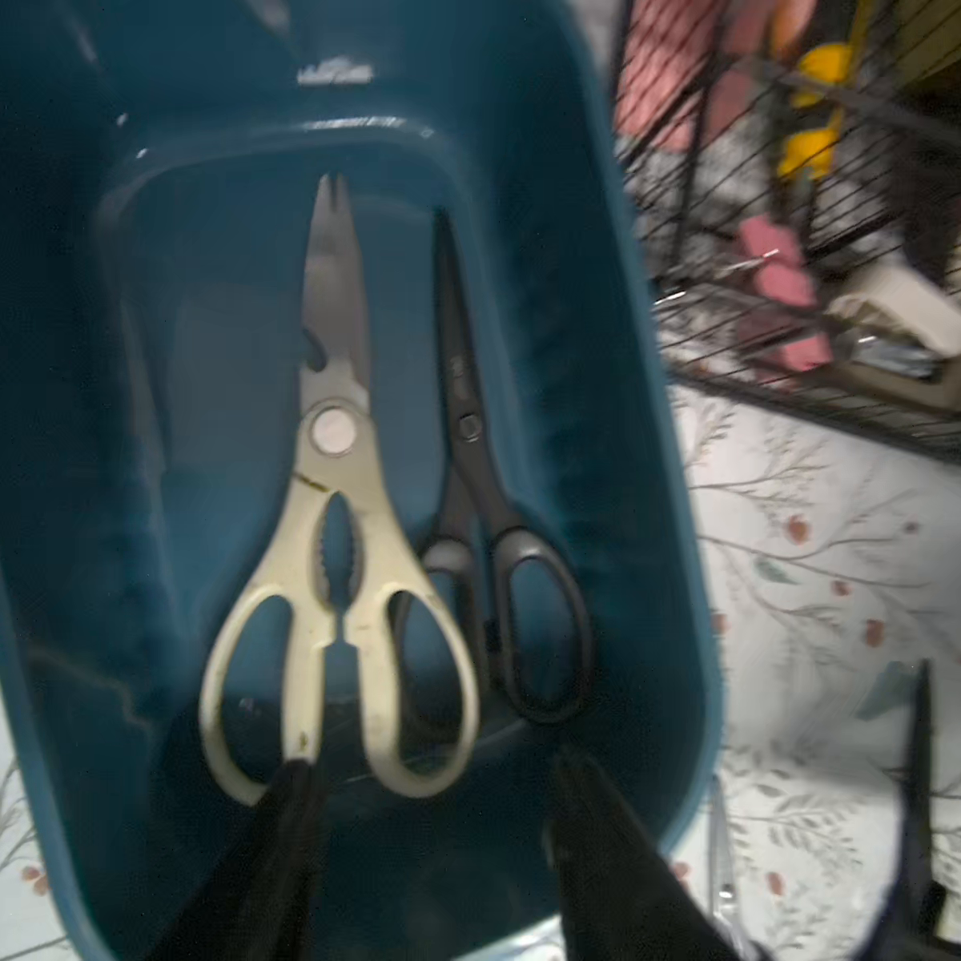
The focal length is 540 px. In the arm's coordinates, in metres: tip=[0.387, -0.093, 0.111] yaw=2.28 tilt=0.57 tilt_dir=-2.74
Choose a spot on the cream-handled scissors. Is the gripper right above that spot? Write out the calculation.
Cream-handled scissors: at (337, 465)
Going straight down, the gripper lands at: (383, 663)
Error right in the picture: about -0.014 m
Error up in the picture: about 0.060 m
Picture right, in the arm's axes = (cos(yaw), sin(yaw)) = (cos(2.28), sin(2.28)) = (-0.651, 0.759)
Picture up, in the arm's axes = (-sin(yaw), cos(yaw)) = (-0.759, -0.651)
Move = error right * picture right + error up * picture up = -0.014 * (-0.651, 0.759) + 0.060 * (-0.759, -0.651) = (-0.036, -0.050) m
Goal = tip + move = (0.387, -0.093) + (-0.036, -0.050) = (0.351, -0.143) m
Length of the move = sqrt((-0.036)^2 + (-0.050)^2) = 0.062 m
Lined up (within 0.02 m)? 0.062 >= 0.02, so no
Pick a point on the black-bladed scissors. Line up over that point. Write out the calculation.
Black-bladed scissors: at (470, 495)
Going straight down, the gripper lands at: (383, 663)
Error right in the picture: about 0.032 m
Error up in the picture: about 0.051 m
Picture right, in the arm's axes = (cos(yaw), sin(yaw)) = (cos(2.28), sin(2.28)) = (-0.651, 0.759)
Picture up, in the arm's axes = (-sin(yaw), cos(yaw)) = (-0.759, -0.651)
Move = error right * picture right + error up * picture up = 0.032 * (-0.651, 0.759) + 0.051 * (-0.759, -0.651) = (-0.060, -0.009) m
Goal = tip + move = (0.387, -0.093) + (-0.060, -0.009) = (0.327, -0.102) m
Length of the move = sqrt((-0.060)^2 + (-0.009)^2) = 0.061 m
Already lined up (within 0.02 m)? 0.061 >= 0.02, so no
